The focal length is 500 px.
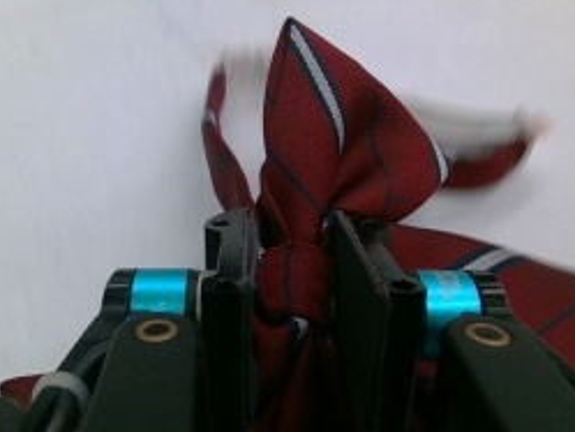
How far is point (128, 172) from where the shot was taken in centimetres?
16.7

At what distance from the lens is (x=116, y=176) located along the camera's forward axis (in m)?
0.165

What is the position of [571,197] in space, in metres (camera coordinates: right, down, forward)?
(0.089, -0.006, 0.165)

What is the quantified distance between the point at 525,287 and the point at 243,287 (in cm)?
8.3

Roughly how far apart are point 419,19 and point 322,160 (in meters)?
0.155

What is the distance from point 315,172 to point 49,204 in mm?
97

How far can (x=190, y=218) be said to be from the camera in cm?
15.5

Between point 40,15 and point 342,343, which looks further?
point 40,15

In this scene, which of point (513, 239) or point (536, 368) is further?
point (513, 239)

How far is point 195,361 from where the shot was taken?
0.203 feet

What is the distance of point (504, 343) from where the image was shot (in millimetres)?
69

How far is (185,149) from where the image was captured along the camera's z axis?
0.574ft

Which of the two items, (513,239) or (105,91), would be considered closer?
(513,239)

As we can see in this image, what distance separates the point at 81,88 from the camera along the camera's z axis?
0.196 metres

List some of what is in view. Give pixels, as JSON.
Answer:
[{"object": "bow tie", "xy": [338, 125]}]

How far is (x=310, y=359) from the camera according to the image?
9.3cm

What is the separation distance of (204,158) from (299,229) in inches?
2.96

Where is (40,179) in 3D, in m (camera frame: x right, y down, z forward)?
(-0.084, -0.013, 0.164)
